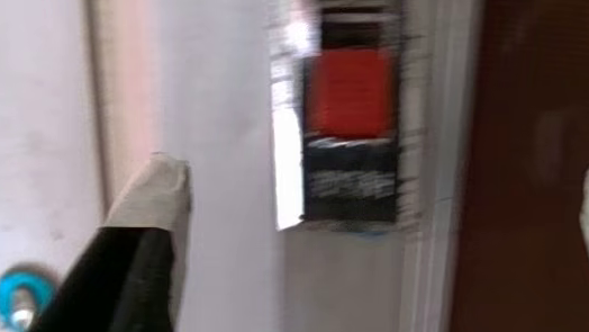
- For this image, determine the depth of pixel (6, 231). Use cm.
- About 45.9 cm from the camera.
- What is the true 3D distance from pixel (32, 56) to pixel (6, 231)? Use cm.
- Around 11.3 cm, point to point.
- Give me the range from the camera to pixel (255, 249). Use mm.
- About 192 mm.
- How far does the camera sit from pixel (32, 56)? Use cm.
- It's 42.0 cm away.
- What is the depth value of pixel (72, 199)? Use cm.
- Its depth is about 44.4 cm.
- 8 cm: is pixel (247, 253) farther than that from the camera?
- Yes
